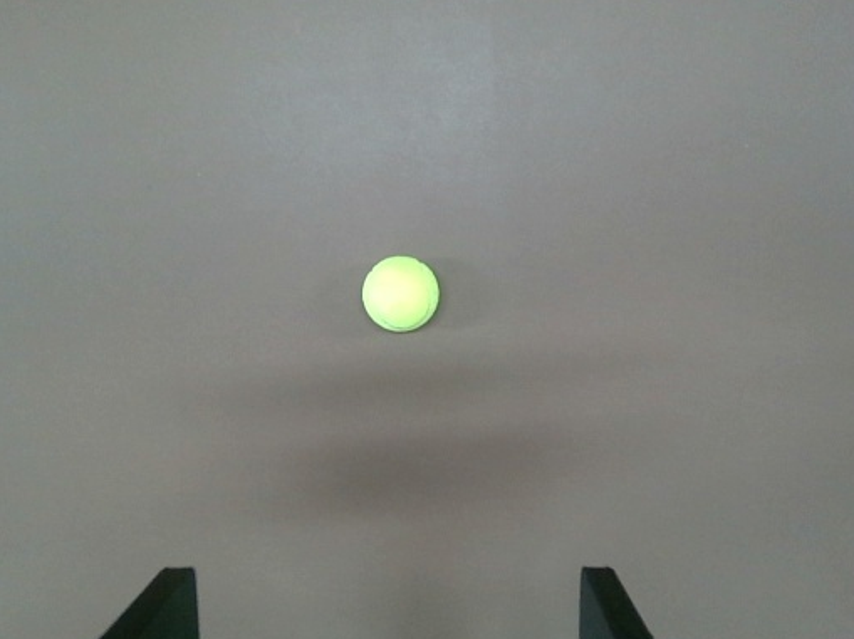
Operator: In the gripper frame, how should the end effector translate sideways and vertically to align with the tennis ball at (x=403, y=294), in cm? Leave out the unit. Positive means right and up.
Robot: -1.4, 6.1
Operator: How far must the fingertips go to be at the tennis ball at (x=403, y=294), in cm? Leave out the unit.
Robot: 39.1
